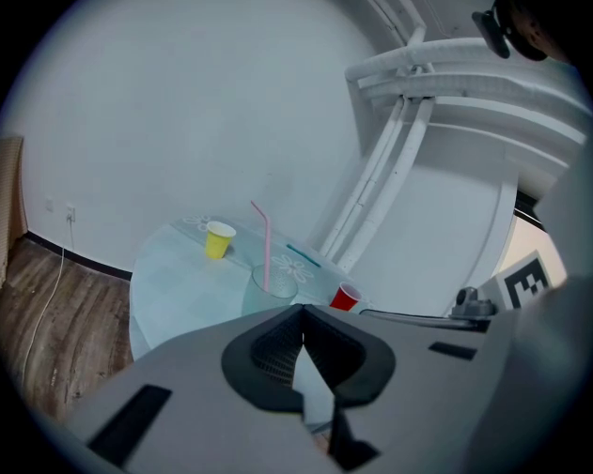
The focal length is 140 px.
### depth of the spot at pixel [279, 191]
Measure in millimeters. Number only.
891

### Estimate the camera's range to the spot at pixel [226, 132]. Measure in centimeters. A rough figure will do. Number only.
60

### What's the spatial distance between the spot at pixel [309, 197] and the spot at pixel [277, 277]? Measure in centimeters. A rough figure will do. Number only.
86

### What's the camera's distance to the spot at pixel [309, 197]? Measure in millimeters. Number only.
1005

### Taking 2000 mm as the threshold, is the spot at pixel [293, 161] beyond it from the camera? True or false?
False.

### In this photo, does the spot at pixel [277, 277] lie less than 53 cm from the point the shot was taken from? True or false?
True.

